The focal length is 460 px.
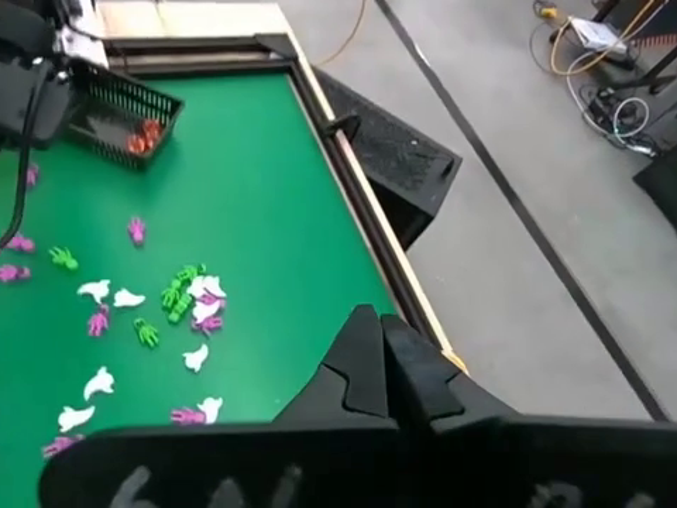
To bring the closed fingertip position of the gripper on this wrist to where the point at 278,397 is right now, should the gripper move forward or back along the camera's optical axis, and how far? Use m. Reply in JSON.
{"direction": "forward", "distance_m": 0.413}

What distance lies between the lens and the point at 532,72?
2899mm

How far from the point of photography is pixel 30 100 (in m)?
0.346

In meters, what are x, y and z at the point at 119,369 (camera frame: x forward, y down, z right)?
(0.482, 0.122, -0.234)

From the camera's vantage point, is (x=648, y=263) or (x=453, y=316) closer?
(x=453, y=316)

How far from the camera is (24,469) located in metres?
0.416

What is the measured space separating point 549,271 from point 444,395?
220.0cm

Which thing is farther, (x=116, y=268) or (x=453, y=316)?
(x=453, y=316)

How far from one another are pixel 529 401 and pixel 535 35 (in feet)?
8.566

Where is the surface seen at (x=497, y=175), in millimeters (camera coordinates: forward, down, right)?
(2282, -389, 787)

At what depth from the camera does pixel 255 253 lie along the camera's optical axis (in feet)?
1.982

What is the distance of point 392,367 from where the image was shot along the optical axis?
8.5cm

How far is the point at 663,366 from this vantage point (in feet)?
6.598

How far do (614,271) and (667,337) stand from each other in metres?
0.370

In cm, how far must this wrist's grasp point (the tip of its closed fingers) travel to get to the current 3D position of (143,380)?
45.0

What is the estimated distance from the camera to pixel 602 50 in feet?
10.125

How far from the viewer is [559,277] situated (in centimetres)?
207.1

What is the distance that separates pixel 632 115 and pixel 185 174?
10.110ft

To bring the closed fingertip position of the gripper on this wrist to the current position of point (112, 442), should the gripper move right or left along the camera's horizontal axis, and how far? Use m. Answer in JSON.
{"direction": "left", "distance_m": 0.027}

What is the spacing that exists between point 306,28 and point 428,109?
766 mm

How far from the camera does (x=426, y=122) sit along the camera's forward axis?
231.6 cm

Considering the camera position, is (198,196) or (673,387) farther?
(673,387)

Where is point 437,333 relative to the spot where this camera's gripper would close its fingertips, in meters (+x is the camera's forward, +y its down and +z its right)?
(0.512, 0.089, 0.125)

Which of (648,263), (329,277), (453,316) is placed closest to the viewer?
(329,277)

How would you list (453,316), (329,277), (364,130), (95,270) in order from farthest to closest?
(453,316) → (364,130) → (329,277) → (95,270)

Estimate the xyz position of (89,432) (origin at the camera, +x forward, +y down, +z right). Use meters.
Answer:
(0.445, 0.176, -0.246)

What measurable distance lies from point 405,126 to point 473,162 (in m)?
1.125
